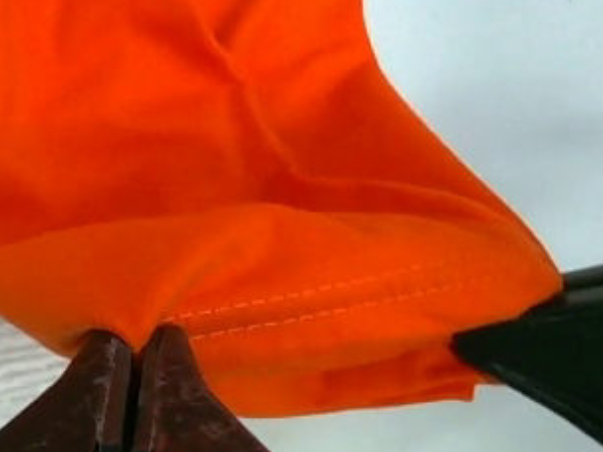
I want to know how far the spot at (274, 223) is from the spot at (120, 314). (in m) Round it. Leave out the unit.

0.04

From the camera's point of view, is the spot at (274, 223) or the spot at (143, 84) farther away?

spot at (143, 84)

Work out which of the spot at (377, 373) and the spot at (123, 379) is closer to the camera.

spot at (123, 379)

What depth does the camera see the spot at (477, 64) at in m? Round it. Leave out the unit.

0.36

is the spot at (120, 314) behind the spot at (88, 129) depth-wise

no

